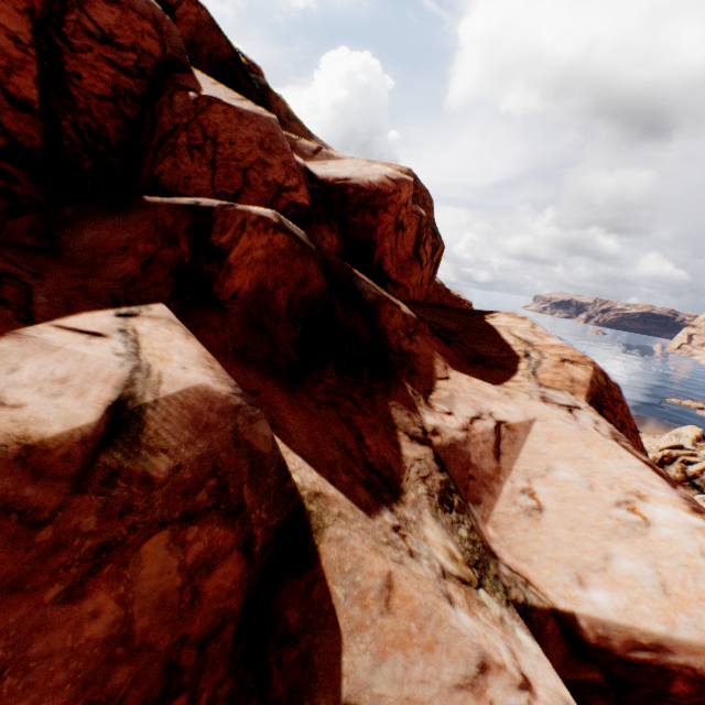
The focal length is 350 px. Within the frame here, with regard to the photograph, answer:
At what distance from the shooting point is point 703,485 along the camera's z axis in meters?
30.6

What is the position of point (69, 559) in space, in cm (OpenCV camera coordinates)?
(-247, 181, 309)

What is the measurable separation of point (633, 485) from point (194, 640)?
963 cm

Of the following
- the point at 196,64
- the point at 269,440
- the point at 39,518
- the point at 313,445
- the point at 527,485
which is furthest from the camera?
the point at 196,64

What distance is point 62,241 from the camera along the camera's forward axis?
7.01 m

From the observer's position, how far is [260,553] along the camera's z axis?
4.34 m

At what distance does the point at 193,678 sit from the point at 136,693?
1.70 ft

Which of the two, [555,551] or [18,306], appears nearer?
[18,306]

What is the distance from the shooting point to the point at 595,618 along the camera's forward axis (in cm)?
642

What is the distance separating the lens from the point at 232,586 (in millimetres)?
3959

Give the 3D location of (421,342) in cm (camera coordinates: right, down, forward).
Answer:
(235, -36, 1202)

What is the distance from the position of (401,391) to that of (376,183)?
363 inches

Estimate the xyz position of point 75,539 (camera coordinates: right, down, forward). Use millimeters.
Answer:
(-2465, 1661, 3137)

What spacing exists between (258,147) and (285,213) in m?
2.20

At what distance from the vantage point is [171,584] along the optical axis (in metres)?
3.52

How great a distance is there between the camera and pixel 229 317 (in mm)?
7895

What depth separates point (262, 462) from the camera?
4.67 m

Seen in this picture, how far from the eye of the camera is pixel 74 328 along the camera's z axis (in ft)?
15.3

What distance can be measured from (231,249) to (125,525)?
586 centimetres

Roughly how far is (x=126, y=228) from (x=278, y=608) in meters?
7.61

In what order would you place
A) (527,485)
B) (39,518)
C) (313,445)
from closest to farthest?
(39,518)
(313,445)
(527,485)

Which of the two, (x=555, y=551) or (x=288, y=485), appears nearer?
(x=288, y=485)

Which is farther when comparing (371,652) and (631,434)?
(631,434)
